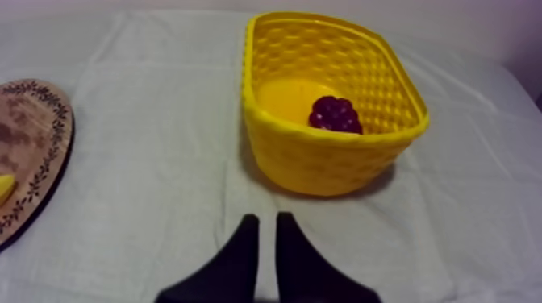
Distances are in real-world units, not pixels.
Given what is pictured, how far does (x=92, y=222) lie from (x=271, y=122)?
200 millimetres

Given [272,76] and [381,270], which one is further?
[272,76]

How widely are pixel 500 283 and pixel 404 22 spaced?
21.38 inches

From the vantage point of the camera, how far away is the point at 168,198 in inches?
11.61

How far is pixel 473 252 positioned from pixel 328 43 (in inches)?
12.76

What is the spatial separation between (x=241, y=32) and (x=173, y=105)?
21.0cm

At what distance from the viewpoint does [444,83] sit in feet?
1.711

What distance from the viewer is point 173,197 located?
0.296m

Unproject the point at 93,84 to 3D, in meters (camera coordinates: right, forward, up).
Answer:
(-0.265, 0.383, 0.097)

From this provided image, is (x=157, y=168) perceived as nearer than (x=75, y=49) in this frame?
Yes

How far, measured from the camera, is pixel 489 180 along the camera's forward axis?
0.383m

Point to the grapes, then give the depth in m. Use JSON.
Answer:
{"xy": [336, 114], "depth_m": 0.334}

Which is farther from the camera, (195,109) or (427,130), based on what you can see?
(427,130)

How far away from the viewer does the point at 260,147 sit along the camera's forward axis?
0.280 m

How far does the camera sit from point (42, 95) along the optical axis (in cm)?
34.6

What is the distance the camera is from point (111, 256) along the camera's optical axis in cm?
24.5

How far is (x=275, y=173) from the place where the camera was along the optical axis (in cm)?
29.8

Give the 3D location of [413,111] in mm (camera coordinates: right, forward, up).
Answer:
(137, 301, 42)
